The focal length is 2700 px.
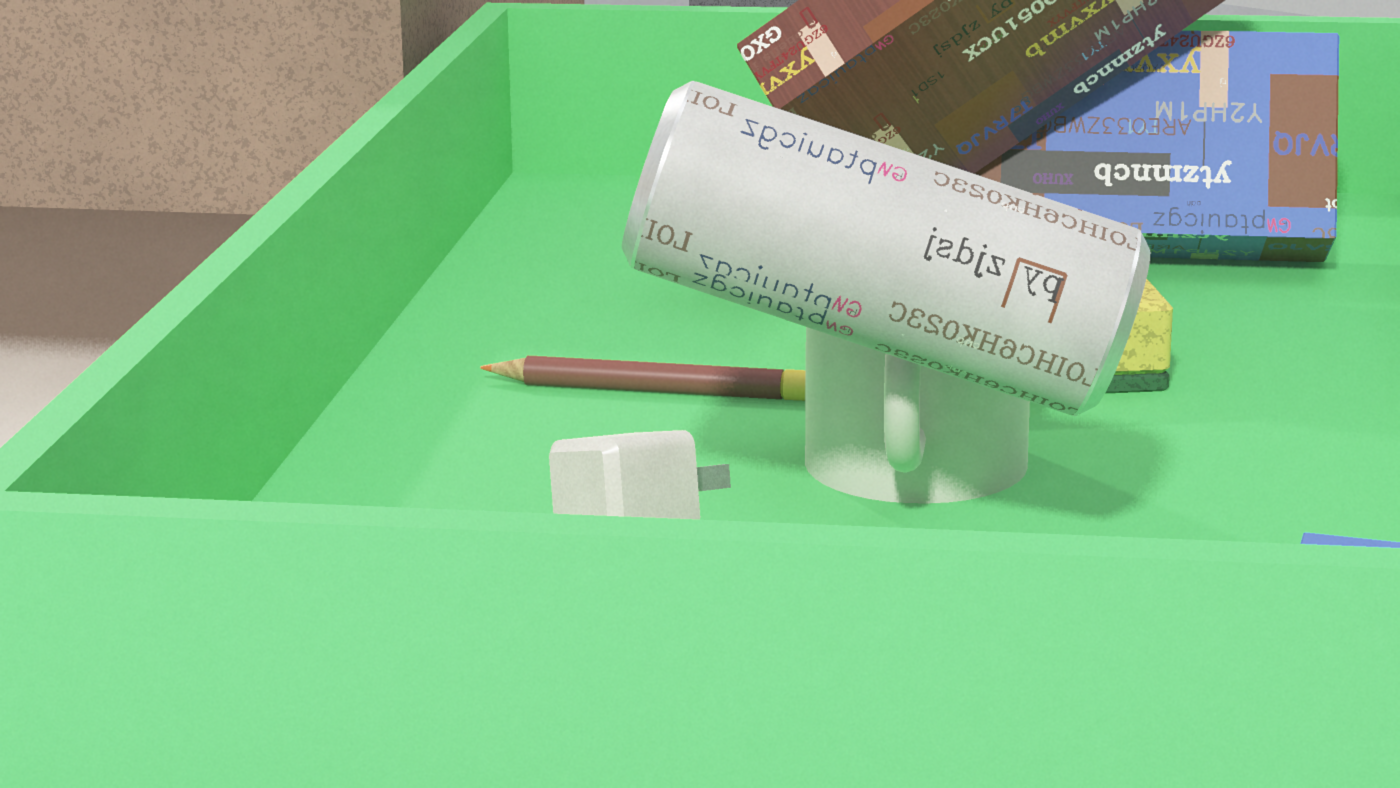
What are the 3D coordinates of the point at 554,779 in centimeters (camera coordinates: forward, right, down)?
(60.1, -3.2, 8.6)

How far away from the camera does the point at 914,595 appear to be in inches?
22.66

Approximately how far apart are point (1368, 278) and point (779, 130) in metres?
0.38

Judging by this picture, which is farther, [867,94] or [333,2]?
[333,2]

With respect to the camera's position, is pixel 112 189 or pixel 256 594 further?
pixel 112 189

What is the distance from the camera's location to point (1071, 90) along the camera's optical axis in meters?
1.00

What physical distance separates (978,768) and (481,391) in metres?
0.34

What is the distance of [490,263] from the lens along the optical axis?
1.04m

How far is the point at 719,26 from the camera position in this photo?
1.14 metres

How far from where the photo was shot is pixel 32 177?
113.1 cm

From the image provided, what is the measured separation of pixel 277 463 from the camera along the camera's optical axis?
82.7 centimetres

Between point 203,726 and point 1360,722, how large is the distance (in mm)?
255

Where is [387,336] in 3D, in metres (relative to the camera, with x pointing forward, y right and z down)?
(0.952, -0.110, -0.020)

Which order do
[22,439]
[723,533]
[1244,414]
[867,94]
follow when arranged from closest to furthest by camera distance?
[723,533], [22,439], [1244,414], [867,94]

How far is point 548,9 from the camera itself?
3.765 feet

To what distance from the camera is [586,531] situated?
583 millimetres

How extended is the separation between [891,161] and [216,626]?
22.3 cm
